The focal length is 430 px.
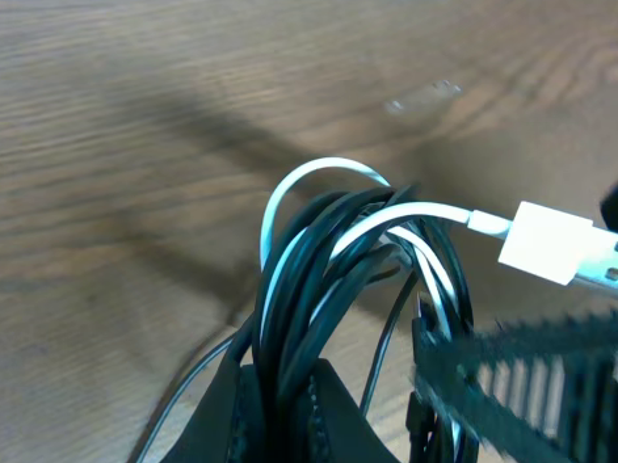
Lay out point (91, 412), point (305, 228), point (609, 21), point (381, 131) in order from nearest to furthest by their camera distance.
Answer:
point (305, 228)
point (91, 412)
point (381, 131)
point (609, 21)

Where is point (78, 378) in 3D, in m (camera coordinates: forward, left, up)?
(0.229, 0.130, -0.083)

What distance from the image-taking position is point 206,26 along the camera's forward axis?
1.081 feet

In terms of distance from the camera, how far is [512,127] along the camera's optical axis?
15.73 inches

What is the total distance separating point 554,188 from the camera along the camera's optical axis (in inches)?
15.43

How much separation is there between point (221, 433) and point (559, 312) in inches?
14.13

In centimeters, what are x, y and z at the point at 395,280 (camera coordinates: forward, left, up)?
(30.9, -6.1, -3.5)

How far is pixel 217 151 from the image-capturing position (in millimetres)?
299

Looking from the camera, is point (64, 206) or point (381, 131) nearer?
point (64, 206)

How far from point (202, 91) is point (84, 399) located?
22.0 cm

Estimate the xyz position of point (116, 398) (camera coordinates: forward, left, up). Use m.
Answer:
(0.232, 0.109, -0.094)

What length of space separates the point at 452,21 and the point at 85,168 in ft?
1.183

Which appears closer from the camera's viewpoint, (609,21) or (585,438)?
(585,438)

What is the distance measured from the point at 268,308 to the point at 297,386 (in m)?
0.020

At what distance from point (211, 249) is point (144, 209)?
5.1cm

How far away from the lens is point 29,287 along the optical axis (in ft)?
0.770

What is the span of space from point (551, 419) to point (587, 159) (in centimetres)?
36.9

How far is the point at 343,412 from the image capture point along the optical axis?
70mm

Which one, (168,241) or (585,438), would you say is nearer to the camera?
(585,438)

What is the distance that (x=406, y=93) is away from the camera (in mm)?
372

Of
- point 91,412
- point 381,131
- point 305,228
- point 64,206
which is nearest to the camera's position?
point 305,228

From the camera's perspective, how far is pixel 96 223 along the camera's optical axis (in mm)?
258

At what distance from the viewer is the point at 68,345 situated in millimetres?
233
